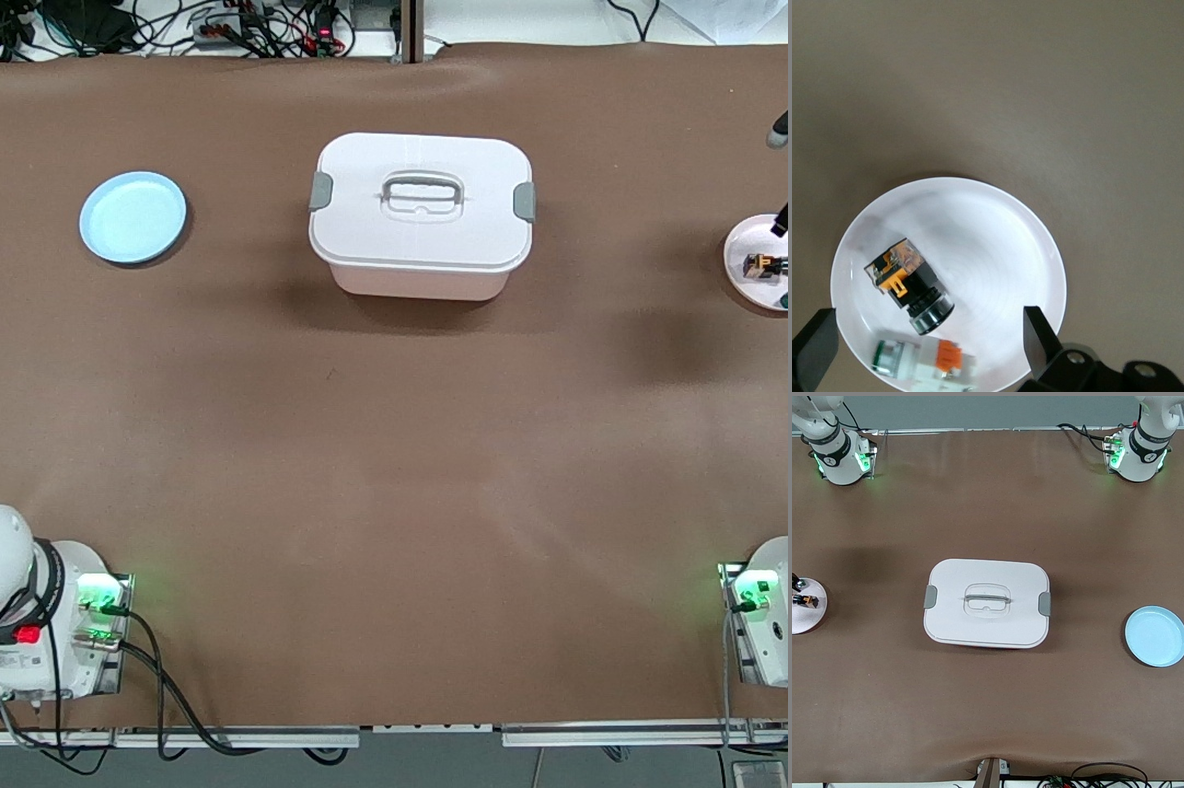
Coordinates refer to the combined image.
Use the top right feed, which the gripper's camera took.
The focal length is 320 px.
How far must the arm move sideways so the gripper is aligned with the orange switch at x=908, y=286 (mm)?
left: 19 mm
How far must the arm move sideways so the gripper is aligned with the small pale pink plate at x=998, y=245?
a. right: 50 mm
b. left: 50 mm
a
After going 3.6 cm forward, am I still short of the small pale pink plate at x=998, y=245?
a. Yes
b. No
a
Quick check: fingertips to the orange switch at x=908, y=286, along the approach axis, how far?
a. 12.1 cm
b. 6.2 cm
b
